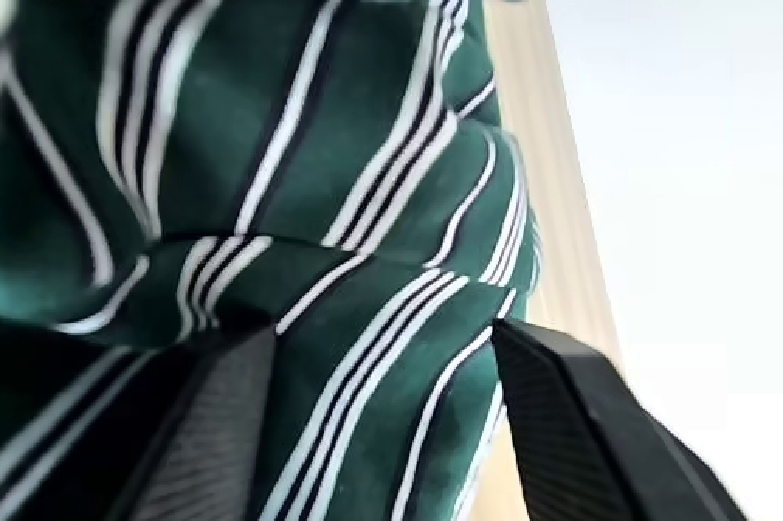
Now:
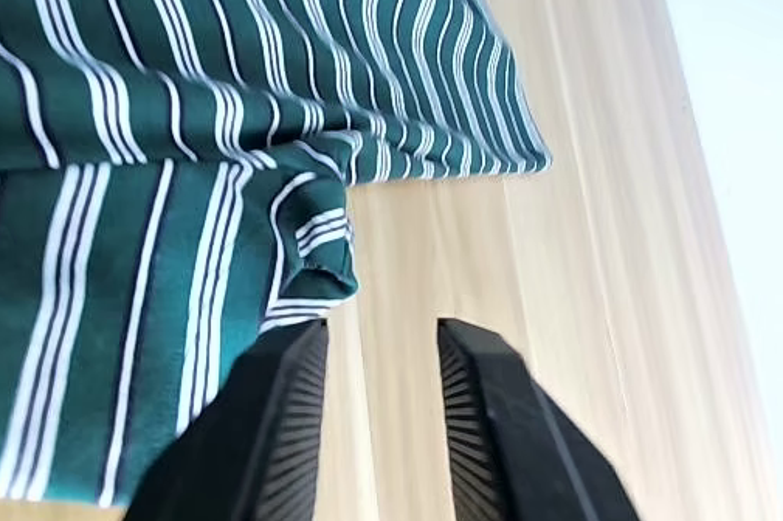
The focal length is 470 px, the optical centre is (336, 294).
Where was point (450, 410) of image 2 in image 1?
on the gripper
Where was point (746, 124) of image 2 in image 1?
[677, 244]
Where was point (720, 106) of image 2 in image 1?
[652, 221]
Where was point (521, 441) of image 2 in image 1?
on the gripper
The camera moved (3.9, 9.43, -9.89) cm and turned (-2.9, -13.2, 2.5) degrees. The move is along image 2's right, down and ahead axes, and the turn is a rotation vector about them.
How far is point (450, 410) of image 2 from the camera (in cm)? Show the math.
In image 1: it moves with the camera, so can't triangulate
Depth by eye ≈ 8.2 cm
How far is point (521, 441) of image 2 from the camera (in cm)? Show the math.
In image 1: it moves with the camera, so can't triangulate
Depth by eye ≈ 6.3 cm
